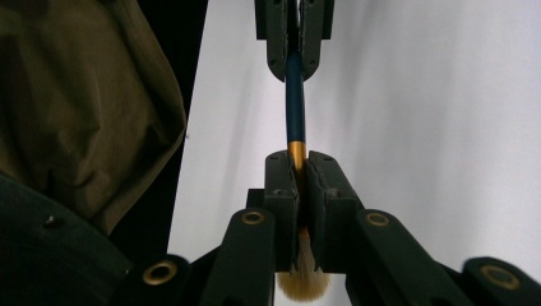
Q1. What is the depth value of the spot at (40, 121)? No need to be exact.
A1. 261 millimetres.

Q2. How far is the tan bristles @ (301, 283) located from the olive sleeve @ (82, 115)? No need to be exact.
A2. 289 millimetres.

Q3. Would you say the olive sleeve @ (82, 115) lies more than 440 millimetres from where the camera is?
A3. Nope.

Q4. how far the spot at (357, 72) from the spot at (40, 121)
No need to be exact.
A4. 292 millimetres.

